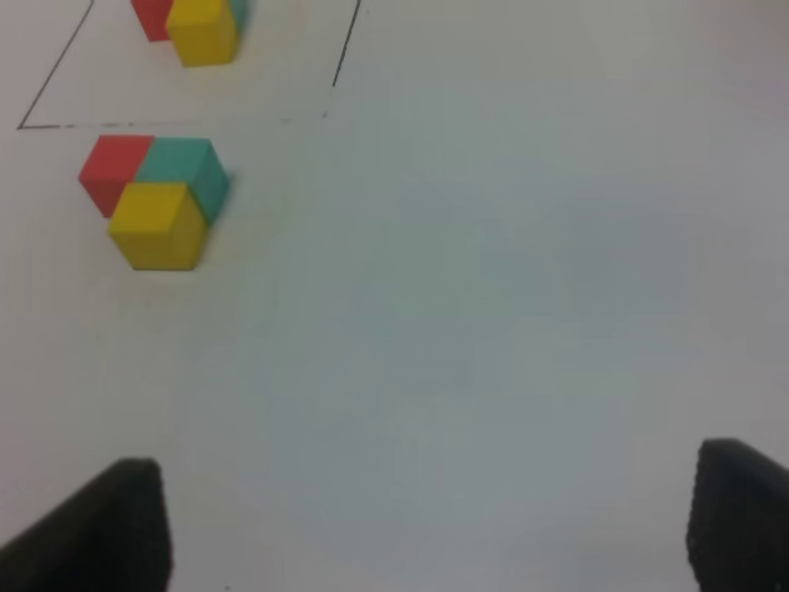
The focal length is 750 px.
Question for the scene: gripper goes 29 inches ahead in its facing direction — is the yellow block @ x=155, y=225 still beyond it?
No.
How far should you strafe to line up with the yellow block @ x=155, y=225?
Left by 5.0 inches.
